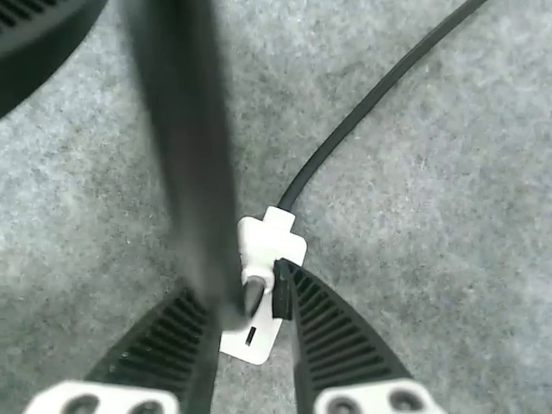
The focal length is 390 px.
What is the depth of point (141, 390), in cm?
7.3
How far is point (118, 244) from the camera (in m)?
0.16
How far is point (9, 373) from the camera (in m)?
0.16
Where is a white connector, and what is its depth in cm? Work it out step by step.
Position in the image: (269, 244)
Opposite edges: (253, 363), (276, 208)
Size in the image = √((276 - 253)² + (363 - 208)²) = 157 px
Actual size ≈ 5.7 cm
Depth = focal length × actual size / size in the image = 390 × 5.7 / 157 = 14.2 cm
